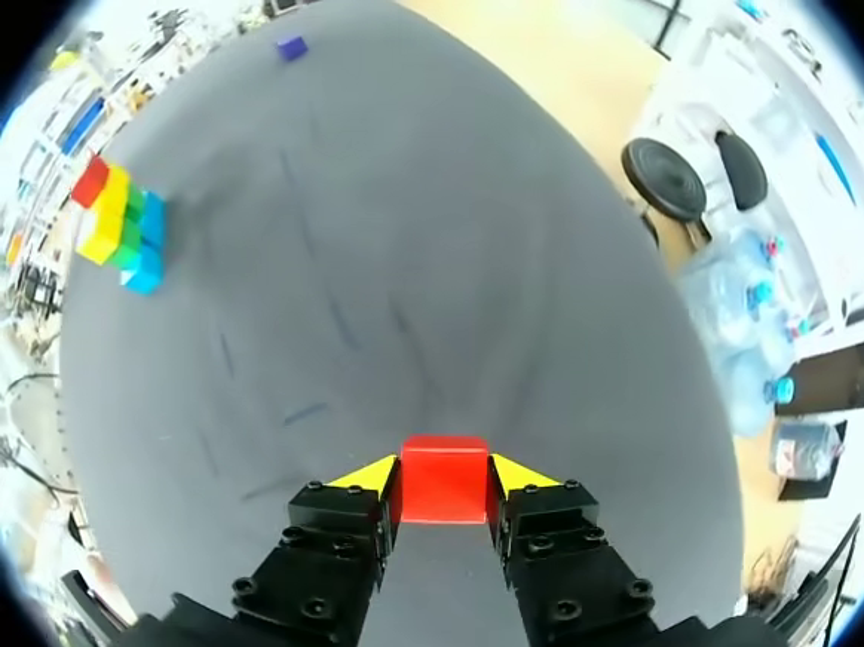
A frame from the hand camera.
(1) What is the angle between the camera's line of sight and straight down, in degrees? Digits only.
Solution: 14
